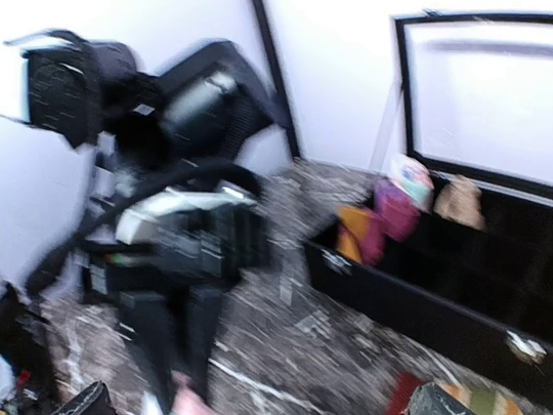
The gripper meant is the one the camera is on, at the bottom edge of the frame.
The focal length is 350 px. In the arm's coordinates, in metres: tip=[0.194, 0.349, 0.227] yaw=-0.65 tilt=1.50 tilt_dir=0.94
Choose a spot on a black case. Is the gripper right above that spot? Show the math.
Black case: at (502, 297)
Where the gripper would land: below the image
Gap right in the image ≈ 0.214 m
Gap up in the image ≈ 0.179 m
Image right, in the arm's axes = (cos(yaw), sin(yaw)) = (cos(-0.65), sin(-0.65)) = (0.796, -0.605)
Image up, in the arm's axes = (-sin(yaw), cos(yaw)) = (0.605, 0.796)
Move = gap right × image right + gap up × image up = 0.214 × (0.796, -0.605) + 0.179 × (0.605, 0.796) = (0.279, 0.013) m
Goal = tip + move = (0.194, 0.349) + (0.279, 0.013) = (0.473, 0.362) m
Distance to move = √(0.279² + 0.013²) = 0.279 m
Lined up (within 0.02 m)? 0.279 ≥ 0.02, so no
